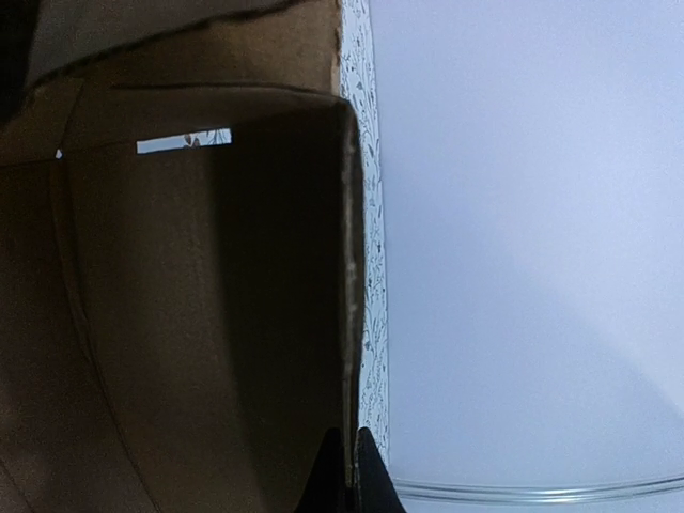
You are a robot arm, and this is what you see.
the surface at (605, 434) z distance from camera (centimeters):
54.4
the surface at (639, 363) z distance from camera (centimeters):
50.1
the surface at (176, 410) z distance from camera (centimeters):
15.6
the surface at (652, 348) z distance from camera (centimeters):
48.9
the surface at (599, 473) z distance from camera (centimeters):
56.1
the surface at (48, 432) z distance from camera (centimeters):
10.4
